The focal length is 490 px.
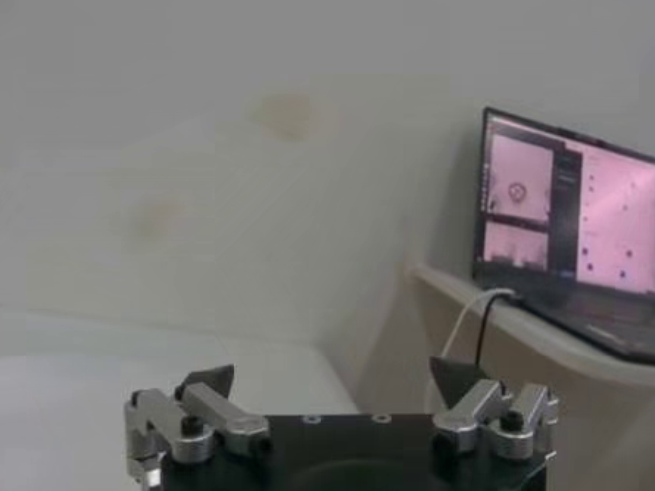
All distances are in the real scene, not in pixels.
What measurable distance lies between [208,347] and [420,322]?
1.134ft

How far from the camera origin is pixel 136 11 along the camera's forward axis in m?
0.587

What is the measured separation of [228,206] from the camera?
26.23 inches

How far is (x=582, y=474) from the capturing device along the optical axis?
938mm

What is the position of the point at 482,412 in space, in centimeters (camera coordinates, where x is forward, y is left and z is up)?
(16.3, -5.1, -5.6)

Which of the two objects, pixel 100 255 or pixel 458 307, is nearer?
pixel 100 255

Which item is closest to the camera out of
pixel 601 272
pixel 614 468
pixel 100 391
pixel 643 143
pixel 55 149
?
pixel 100 391

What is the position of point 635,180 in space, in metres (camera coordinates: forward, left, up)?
(0.806, -0.501, 0.106)

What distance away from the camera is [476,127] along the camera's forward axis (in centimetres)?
75.5

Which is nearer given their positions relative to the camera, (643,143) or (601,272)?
(601,272)

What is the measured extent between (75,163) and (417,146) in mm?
468

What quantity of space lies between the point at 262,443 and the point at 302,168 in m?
0.567

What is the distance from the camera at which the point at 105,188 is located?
0.615 m

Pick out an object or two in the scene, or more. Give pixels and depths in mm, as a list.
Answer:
- laptop (570, 208): 749 mm

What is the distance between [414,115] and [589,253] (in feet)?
1.114

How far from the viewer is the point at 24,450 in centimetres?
36.0

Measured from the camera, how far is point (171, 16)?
599mm

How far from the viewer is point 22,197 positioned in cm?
58.9
